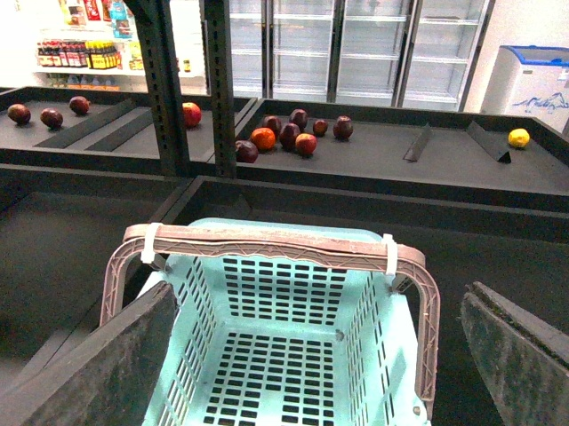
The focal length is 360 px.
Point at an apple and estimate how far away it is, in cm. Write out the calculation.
Position in the image: (307, 142)
Opposite edges: (306, 133), (306, 155)
Size in the image = 155 − 133 = 22 px
Actual size ≈ 7.7 cm
Depth = focal length × actual size ÷ size in the image = 360 × 7.7 ÷ 22 = 126.0 cm
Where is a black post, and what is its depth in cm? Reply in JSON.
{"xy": [153, 15], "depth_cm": 73.0}
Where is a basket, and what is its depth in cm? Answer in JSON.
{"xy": [293, 332], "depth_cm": 58.1}
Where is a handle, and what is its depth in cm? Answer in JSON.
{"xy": [172, 240], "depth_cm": 31.6}
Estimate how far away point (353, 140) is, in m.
1.42
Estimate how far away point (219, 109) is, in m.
0.82
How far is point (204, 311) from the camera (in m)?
0.52
